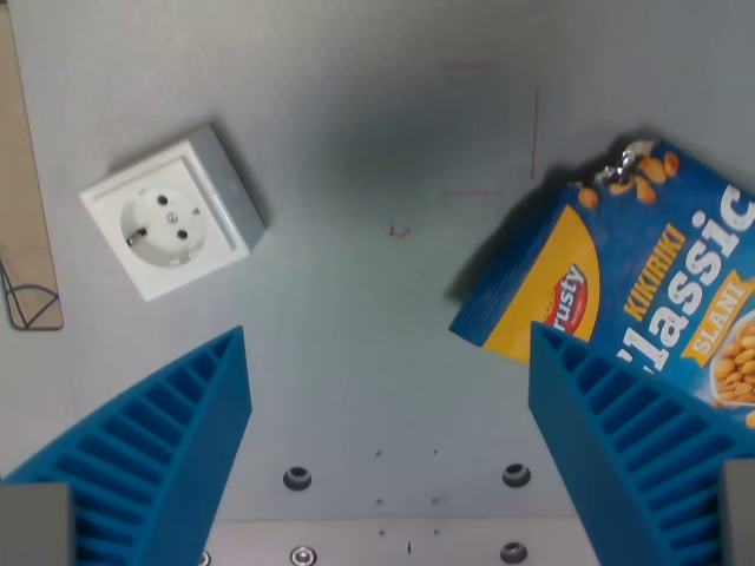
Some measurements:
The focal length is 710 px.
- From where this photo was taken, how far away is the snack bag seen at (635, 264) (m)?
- roughly 0.374 m
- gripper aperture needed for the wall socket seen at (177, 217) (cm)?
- roughly 7.3 cm
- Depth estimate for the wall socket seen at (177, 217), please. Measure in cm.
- roughly 36.1 cm
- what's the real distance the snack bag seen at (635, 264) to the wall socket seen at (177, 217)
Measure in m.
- roughly 0.236 m
